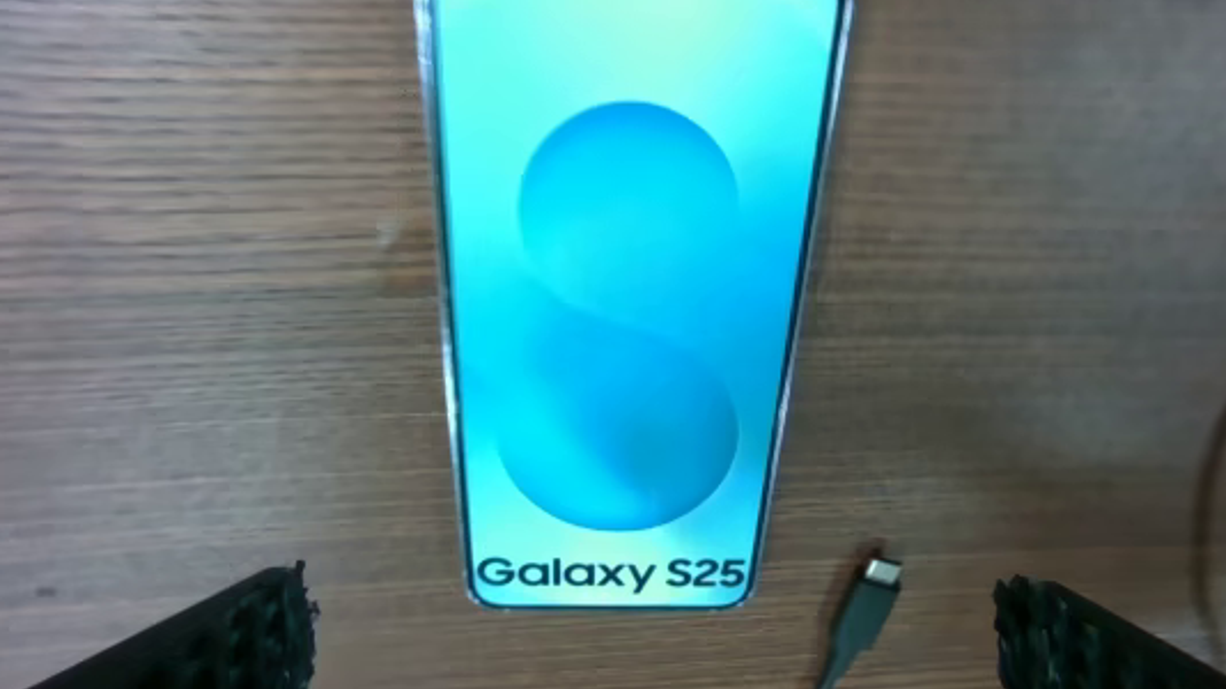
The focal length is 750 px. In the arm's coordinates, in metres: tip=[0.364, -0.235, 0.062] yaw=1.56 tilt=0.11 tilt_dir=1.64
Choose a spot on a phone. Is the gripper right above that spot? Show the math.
Phone: pixel (632, 60)
Going straight down, the gripper lands at: (634, 375)
Offset right in the image ≈ 0.000 m
Offset up in the image ≈ 0.061 m
Image right, in the arm's axes = (cos(yaw), sin(yaw)) = (cos(1.56), sin(1.56)) = (0.011, 1.000)
Image up, in the arm's axes = (-sin(yaw), cos(yaw)) = (-1.000, 0.011)
Move = offset right × image right + offset up × image up = 0.000 × (0.011, 1.000) + 0.061 × (-1.000, 0.011) = (-0.061, 0.001) m
Target = tip + move = (0.364, -0.235) + (-0.061, 0.001) = (0.303, -0.234) m
Distance to move = √((-0.061)² + 0.001²) = 0.061 m
Lined up (within 0.02 m)? 0.061 ≥ 0.02, so no
